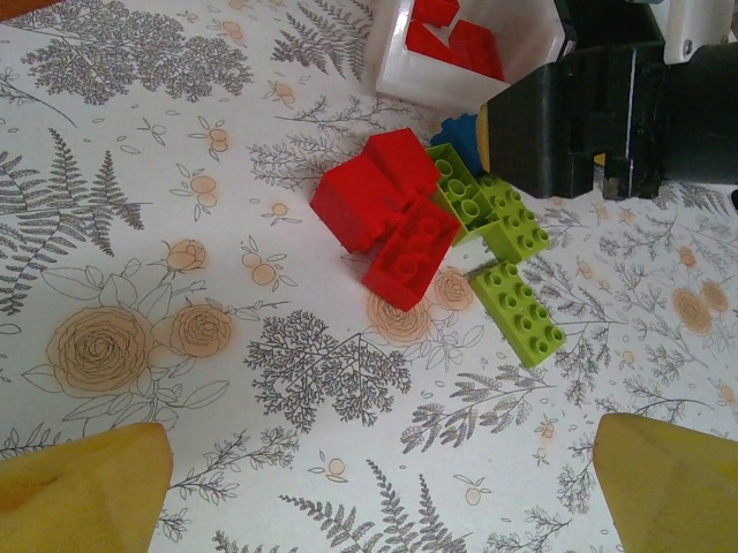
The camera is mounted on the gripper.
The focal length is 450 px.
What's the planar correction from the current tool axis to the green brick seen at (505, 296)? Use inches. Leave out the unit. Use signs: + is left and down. (-3.1, 2.3)
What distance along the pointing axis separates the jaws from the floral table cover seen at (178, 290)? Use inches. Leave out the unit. 4.8
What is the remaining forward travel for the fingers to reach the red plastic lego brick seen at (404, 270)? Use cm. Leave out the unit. 15.6
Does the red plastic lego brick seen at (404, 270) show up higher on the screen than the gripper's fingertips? Yes
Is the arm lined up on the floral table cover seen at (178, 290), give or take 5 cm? No
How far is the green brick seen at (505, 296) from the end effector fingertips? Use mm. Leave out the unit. 196
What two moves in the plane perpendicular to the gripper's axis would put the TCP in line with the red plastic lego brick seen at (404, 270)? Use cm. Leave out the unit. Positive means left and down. (-1.5, 3.3)
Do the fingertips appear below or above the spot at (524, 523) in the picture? Above
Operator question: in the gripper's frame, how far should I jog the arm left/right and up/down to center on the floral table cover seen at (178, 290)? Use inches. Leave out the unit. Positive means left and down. (3.8, 1.1)
